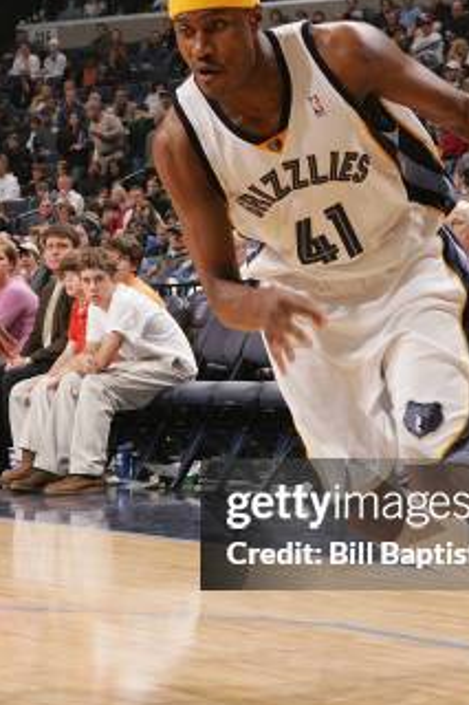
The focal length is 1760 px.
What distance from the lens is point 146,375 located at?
8.87m

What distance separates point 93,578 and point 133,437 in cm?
328

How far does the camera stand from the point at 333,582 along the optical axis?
237 inches

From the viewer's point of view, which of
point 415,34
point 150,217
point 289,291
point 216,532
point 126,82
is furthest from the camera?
point 126,82

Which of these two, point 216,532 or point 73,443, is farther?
point 73,443

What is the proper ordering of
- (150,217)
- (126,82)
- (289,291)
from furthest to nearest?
(126,82) > (150,217) > (289,291)

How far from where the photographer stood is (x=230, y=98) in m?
3.95

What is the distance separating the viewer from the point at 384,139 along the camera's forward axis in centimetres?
396

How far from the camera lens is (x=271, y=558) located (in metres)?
6.62

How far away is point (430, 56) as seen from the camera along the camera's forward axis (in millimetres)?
17992

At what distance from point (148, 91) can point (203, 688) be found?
58.0 ft

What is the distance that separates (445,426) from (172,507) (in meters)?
4.75

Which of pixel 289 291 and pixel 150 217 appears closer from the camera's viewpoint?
pixel 289 291

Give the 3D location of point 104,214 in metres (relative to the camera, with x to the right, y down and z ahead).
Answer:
(-1.19, -1.26, 16.12)

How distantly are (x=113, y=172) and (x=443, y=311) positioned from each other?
15446 mm

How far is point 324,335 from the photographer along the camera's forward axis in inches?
159

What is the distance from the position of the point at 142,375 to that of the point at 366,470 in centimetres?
488

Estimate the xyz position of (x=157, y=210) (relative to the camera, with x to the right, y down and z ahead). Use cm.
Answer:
(-73, -135, 1676)

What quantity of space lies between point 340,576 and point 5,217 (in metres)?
12.9

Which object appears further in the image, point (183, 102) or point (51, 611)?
point (51, 611)

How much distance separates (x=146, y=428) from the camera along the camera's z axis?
9401mm

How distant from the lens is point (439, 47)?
18156 millimetres

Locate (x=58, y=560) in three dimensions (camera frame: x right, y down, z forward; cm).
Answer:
(-67, 79, 673)
